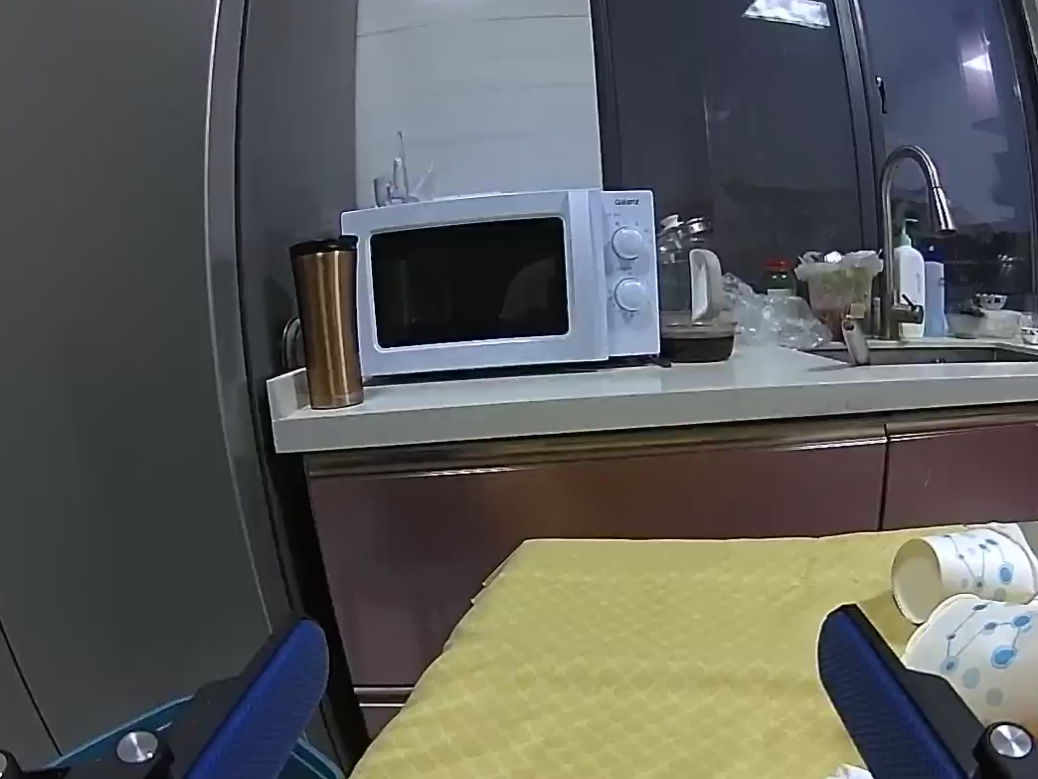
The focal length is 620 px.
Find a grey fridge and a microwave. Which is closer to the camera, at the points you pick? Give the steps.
Grey fridge: pixel (103, 124), depth ≈ 46.0 cm
Microwave: pixel (545, 277), depth ≈ 83.0 cm
Comparison: 46.0 < 83.0
Answer: grey fridge
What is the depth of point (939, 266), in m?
1.222
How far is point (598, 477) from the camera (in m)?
0.696
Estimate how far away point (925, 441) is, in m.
0.720
